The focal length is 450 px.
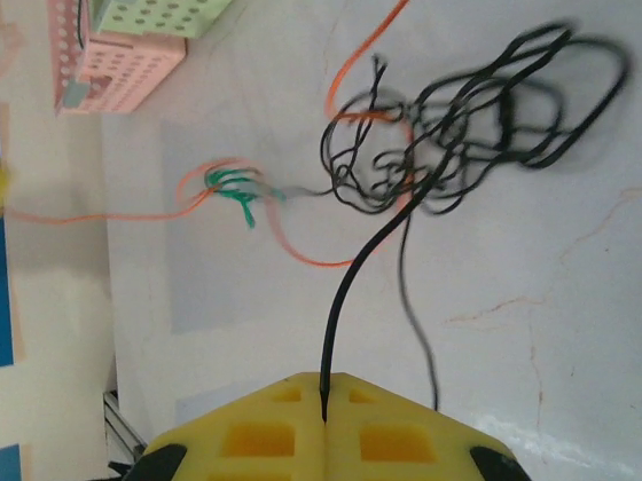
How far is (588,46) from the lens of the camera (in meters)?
0.140

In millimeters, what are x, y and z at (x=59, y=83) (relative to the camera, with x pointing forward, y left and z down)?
(503, 297, -179)

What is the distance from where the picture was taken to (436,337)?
0.196m

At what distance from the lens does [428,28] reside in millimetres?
189

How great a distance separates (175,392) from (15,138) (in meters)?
0.514

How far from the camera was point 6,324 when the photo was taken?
2.268 ft

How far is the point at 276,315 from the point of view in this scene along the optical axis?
30.2 centimetres

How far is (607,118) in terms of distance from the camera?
0.137 m

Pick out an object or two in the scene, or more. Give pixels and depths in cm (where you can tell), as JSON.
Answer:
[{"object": "black knot", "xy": [472, 125], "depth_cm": 17.5}, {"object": "black cable", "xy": [352, 273]}]

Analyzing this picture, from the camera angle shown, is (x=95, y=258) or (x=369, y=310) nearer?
(x=369, y=310)

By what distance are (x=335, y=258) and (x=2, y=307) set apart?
67.2 centimetres

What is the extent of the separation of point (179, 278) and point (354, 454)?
0.409 metres

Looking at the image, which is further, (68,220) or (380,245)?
(68,220)

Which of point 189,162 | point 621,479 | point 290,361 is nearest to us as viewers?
point 621,479

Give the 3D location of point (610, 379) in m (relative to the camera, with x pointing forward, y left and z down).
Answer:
(0.142, -0.092, 0.044)

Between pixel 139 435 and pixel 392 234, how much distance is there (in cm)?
55.3

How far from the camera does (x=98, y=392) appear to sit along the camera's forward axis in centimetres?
77.1

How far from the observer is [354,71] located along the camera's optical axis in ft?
0.744
